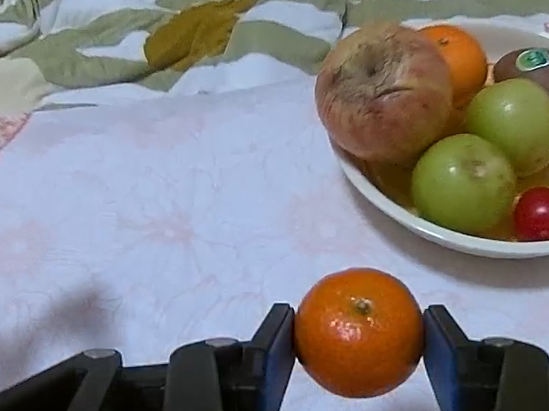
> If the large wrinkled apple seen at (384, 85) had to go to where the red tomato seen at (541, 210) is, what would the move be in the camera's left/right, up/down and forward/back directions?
8cm right, 6cm down, 1cm forward
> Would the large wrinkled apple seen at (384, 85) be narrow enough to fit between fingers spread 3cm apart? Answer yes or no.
no
